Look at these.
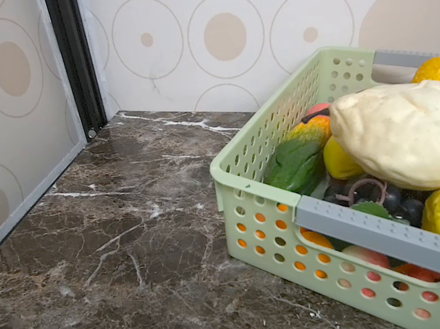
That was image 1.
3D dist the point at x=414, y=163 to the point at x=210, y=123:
11.6 inches
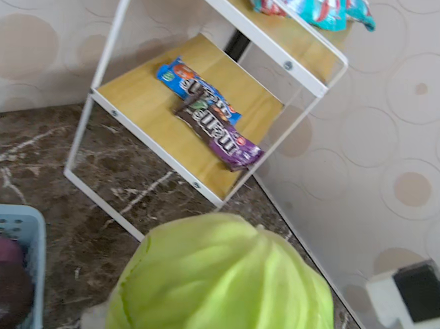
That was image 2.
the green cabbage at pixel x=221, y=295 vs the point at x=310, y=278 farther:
The point at x=310, y=278
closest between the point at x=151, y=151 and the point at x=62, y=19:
The point at x=62, y=19
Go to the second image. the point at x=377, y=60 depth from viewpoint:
23.0 inches
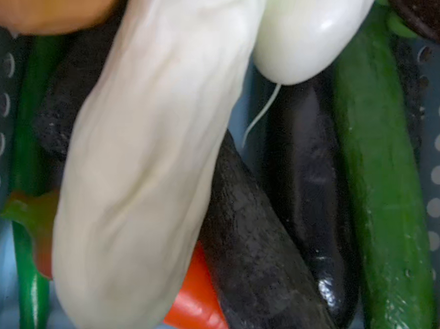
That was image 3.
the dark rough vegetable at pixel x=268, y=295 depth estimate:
4.6 inches
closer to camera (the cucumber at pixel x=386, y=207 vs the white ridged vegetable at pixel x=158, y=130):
The white ridged vegetable
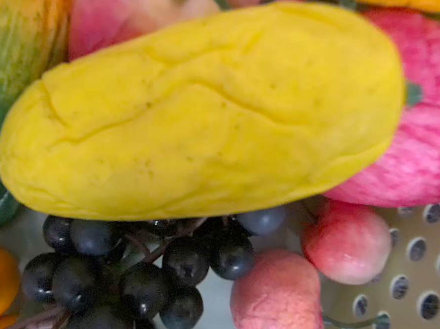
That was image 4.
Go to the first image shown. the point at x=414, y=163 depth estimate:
7.9 inches
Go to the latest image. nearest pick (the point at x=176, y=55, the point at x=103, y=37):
The point at x=176, y=55
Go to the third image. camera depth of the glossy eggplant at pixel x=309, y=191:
5.6 inches
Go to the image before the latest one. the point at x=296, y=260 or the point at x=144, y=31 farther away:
The point at x=296, y=260
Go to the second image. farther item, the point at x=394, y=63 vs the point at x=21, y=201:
The point at x=394, y=63
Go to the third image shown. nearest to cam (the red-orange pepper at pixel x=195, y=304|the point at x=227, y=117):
The point at x=227, y=117
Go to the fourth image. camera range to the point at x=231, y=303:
5.4 inches
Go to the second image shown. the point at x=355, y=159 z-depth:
25.4 inches
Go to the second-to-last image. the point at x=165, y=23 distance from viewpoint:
3.5 inches
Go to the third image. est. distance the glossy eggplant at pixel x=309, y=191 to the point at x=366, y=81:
1.9 inches
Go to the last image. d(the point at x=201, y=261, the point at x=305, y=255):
1.9 inches
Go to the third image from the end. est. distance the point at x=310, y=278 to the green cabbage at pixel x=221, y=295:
1.3 inches
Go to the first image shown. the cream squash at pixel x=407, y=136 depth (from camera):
7.9 inches
